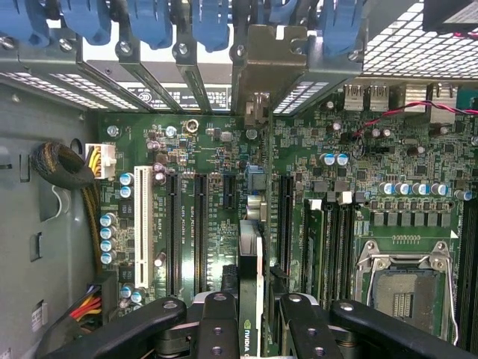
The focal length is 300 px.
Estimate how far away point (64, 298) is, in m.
0.182
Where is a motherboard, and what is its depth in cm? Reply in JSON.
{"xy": [357, 216], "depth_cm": 22.1}
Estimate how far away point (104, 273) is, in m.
0.211
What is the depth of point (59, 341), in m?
0.160
